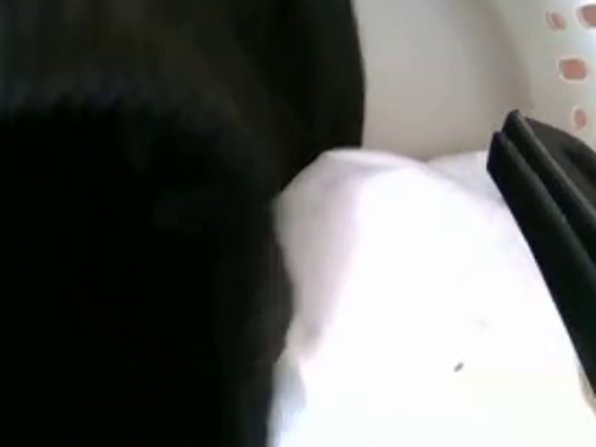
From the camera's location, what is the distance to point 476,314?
0.278 meters

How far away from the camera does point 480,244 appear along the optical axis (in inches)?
12.17

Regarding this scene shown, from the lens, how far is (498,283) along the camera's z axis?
29.8 centimetres

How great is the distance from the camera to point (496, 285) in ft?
0.971

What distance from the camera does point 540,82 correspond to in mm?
461

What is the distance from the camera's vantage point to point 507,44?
46.4cm

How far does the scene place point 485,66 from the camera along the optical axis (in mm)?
472

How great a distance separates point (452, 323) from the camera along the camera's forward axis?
269 millimetres

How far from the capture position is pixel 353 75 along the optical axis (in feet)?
1.463
